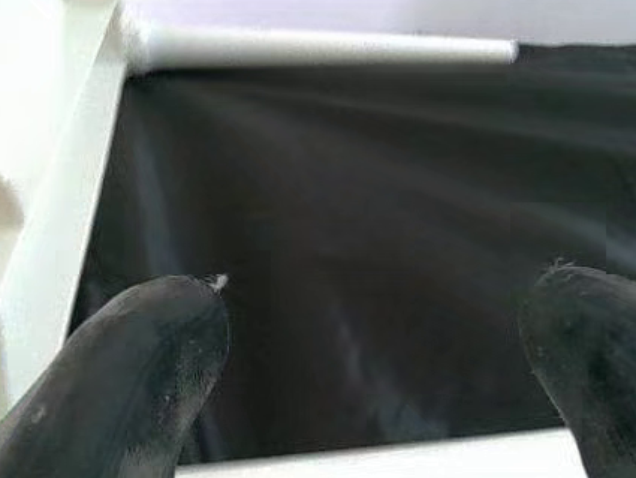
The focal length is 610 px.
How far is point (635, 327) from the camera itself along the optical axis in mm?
72

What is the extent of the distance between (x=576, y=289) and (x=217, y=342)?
53mm

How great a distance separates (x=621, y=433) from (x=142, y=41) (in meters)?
0.535

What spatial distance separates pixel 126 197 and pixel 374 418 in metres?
0.195

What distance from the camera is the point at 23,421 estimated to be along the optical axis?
2.35 inches

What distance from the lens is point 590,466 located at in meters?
0.078

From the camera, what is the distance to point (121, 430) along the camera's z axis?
0.062 metres

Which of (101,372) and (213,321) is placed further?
(213,321)

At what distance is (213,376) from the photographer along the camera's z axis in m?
0.092

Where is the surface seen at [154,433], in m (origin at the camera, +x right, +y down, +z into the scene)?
(-0.018, 0.022, 0.068)

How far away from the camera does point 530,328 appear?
0.316ft

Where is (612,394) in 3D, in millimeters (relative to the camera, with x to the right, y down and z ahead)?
(36, 19, 72)

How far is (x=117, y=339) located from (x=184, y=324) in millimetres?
11

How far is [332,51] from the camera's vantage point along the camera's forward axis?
0.581 metres

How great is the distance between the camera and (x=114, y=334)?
0.071m

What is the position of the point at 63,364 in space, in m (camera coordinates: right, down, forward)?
(-0.028, 0.014, 0.067)

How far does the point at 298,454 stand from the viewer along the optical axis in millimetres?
211

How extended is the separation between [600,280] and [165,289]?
0.202 feet

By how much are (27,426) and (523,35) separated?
0.789 m
